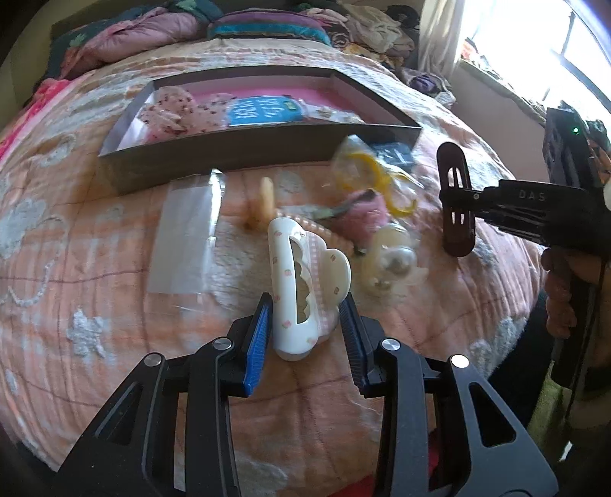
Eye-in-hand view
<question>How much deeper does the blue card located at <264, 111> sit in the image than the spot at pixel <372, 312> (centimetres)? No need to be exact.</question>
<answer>10</answer>
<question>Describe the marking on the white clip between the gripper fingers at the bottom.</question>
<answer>It has small, scattered pinkish-orange dots.</answer>
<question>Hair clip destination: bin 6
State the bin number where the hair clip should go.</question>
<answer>Bin 6</answer>
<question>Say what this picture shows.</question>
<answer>Two grippers are handling hair clips over a bed with an open box, a clear plastic bag and several small hair accessories on it.</answer>
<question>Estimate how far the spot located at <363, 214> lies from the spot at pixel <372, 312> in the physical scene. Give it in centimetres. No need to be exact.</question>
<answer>6</answer>
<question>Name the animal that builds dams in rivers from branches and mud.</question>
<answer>The beaver</answer>
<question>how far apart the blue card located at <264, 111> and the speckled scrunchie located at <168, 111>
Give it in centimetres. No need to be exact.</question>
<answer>11</answer>
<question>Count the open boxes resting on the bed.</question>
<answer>One box</answer>
